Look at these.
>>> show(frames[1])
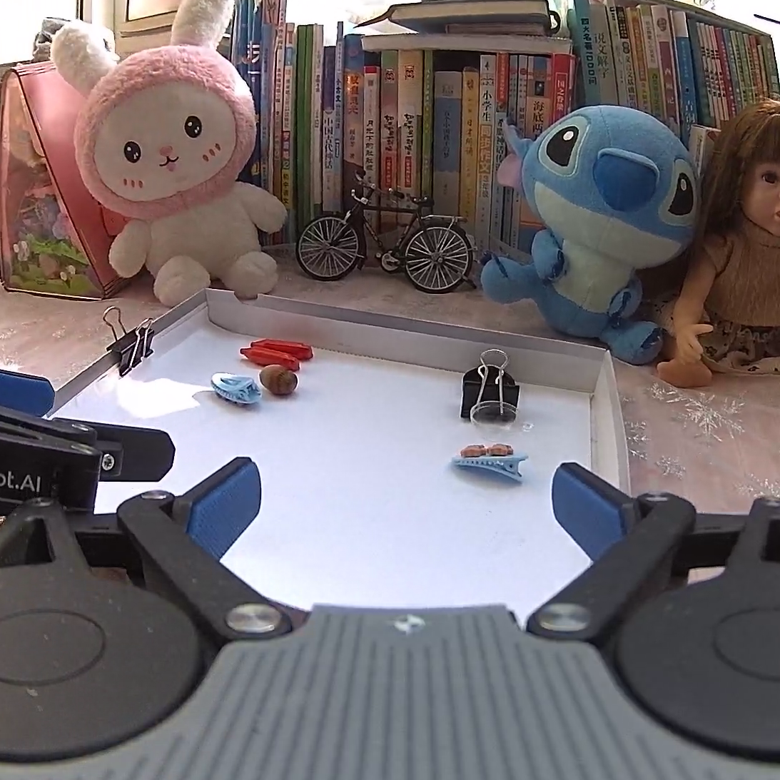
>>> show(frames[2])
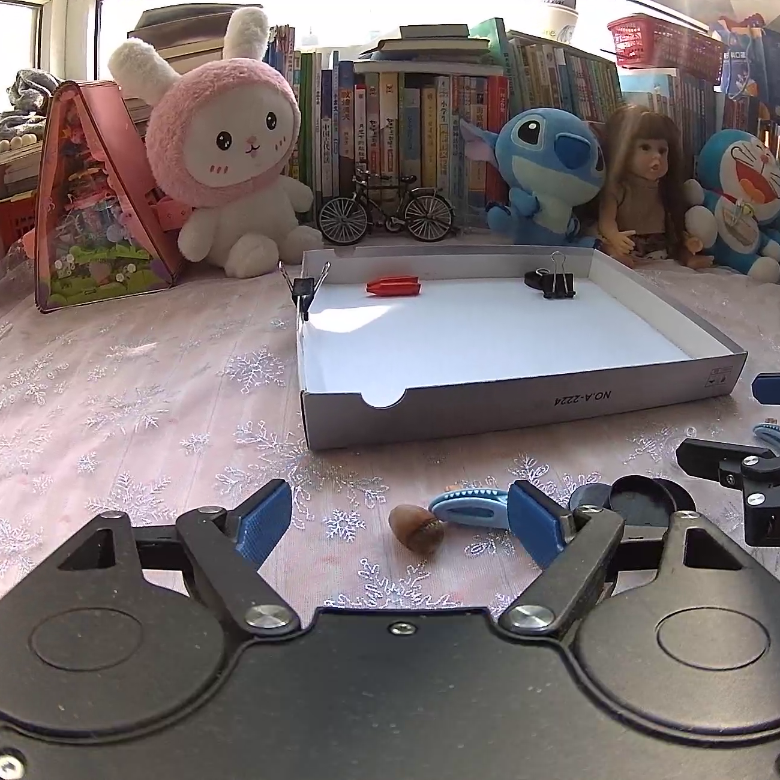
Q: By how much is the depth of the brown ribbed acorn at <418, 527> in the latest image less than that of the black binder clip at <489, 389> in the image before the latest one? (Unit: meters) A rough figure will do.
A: 0.15 meters
